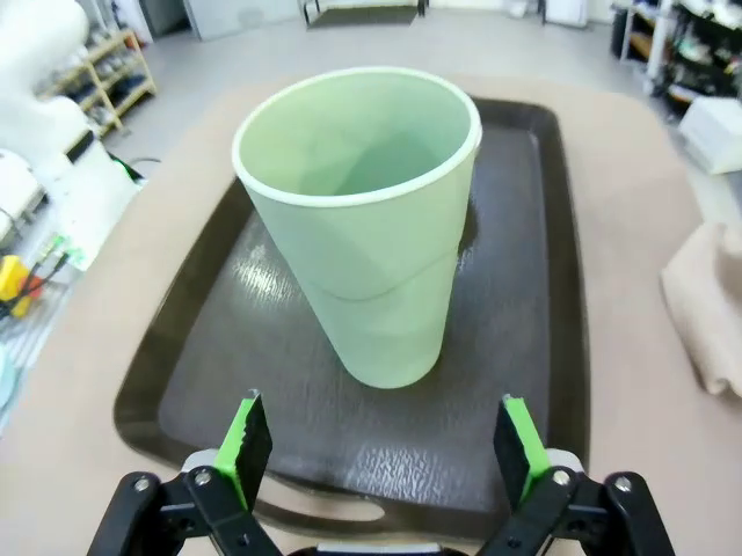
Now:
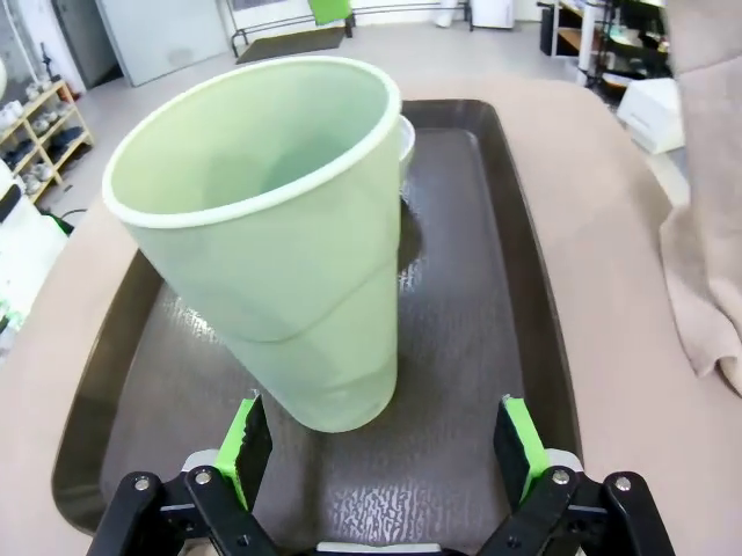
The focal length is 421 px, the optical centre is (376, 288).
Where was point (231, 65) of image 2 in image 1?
[302, 34]
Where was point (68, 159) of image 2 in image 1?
[131, 106]
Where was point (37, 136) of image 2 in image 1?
[100, 80]
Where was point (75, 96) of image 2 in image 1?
[142, 45]
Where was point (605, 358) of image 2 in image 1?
[624, 359]
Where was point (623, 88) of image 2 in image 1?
[688, 103]
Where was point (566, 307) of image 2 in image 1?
[597, 309]
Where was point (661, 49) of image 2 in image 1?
[728, 70]
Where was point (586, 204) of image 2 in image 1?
[629, 218]
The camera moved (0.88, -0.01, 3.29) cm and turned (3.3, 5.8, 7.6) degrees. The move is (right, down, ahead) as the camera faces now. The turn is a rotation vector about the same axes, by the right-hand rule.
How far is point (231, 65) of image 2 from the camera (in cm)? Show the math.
Match in image 1: (302, 34)
Lens distortion: too large to triangulate
Estimated depth ≈ 303.2 cm
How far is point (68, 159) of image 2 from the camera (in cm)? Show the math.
Match in image 1: (131, 106)
Lens distortion: too large to triangulate
Estimated depth ≈ 248.4 cm
